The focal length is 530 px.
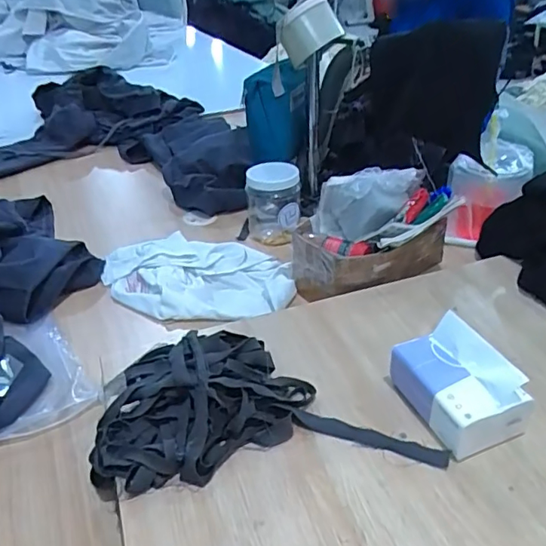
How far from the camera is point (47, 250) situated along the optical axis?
842mm

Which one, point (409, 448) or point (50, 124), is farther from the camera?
point (50, 124)

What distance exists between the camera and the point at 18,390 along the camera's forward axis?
63.9 cm

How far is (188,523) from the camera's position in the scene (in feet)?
1.541

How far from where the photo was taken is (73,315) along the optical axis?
80.4 cm

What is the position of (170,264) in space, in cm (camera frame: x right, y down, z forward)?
(-16.0, -1.3, 82.1)

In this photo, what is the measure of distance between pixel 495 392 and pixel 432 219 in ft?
1.004

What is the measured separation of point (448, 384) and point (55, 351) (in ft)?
1.634

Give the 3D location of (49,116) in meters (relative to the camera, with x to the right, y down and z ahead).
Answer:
(-0.637, -0.446, 1.504)

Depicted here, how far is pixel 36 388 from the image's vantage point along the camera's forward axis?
0.650 meters

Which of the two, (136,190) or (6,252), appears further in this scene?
(136,190)

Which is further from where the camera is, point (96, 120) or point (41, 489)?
point (96, 120)

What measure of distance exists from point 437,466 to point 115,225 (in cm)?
82.4

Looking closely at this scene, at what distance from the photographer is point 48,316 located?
0.775 meters

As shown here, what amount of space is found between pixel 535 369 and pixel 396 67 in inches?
21.89

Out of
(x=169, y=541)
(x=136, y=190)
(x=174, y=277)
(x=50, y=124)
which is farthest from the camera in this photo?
(x=50, y=124)

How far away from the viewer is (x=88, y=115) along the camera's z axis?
4.537ft

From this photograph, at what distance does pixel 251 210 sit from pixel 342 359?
435 millimetres

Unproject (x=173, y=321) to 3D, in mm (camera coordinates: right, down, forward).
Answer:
(-142, 69, 754)

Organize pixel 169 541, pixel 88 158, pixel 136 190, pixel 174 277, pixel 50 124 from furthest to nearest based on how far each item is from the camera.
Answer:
pixel 50 124, pixel 88 158, pixel 136 190, pixel 174 277, pixel 169 541

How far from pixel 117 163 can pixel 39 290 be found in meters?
0.564

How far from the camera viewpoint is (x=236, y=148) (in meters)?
1.105

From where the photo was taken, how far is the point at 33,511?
0.523m
